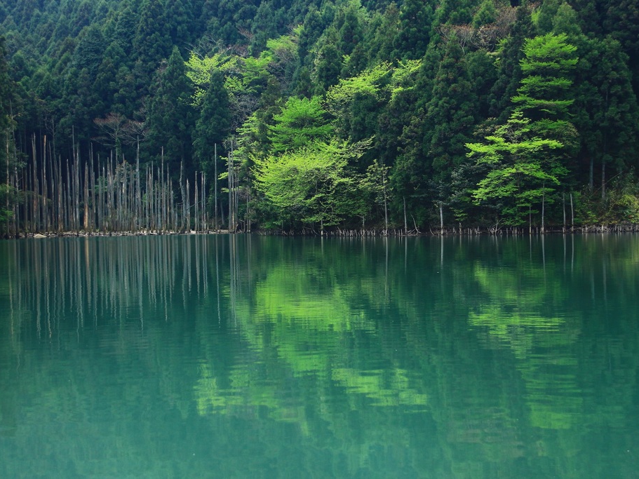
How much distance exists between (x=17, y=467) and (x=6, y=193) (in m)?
35.5

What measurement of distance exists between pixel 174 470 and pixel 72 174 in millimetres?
53995

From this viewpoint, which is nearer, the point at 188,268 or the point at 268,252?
the point at 188,268

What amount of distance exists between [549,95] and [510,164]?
11.7ft

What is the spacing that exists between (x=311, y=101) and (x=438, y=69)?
9647 mm

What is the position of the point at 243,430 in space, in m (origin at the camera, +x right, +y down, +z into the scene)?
(-0.55, 1.38, 5.29)

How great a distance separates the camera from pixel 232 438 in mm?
5156

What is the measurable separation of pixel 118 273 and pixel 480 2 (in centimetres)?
2982

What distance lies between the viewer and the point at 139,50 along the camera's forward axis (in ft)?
203

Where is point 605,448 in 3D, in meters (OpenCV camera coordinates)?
(1.88, 1.37, 4.79)

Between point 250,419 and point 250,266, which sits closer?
point 250,419

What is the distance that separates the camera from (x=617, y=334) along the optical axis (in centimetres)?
836

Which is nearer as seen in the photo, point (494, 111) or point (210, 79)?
point (494, 111)

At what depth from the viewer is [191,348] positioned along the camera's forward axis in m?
8.09

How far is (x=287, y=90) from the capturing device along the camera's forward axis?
5528cm

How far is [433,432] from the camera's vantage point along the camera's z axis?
16.8 feet

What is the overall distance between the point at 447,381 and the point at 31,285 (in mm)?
10643

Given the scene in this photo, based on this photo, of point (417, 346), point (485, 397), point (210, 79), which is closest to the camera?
point (485, 397)

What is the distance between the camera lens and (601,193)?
1311 inches

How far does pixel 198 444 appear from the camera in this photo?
505 cm

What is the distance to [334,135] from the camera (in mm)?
40844

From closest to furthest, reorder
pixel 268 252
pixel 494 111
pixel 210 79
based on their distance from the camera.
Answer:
pixel 268 252, pixel 494 111, pixel 210 79

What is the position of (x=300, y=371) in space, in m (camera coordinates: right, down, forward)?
(-0.18, 1.25, 6.91)
